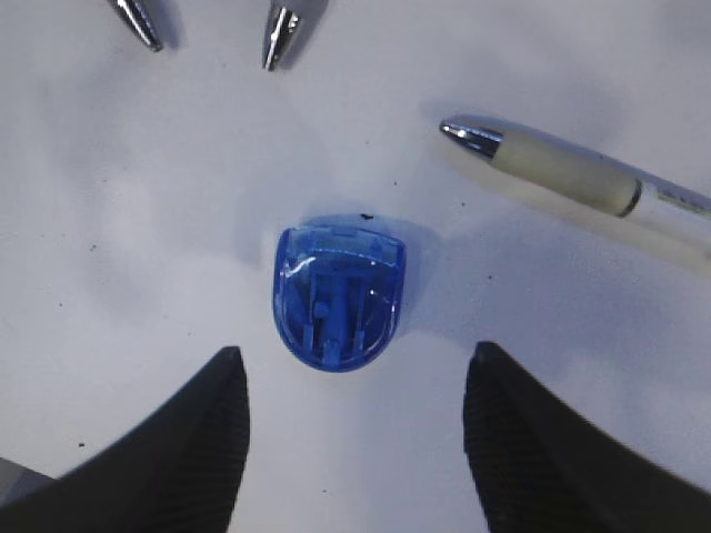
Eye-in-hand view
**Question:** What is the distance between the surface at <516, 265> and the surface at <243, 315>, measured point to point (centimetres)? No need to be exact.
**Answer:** 9

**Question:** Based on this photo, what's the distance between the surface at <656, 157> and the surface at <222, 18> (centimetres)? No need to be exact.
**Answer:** 13

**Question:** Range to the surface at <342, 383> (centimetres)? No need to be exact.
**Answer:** 18

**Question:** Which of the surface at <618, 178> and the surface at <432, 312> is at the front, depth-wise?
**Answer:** surface at <618, 178>

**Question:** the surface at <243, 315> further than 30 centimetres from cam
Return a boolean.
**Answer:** False

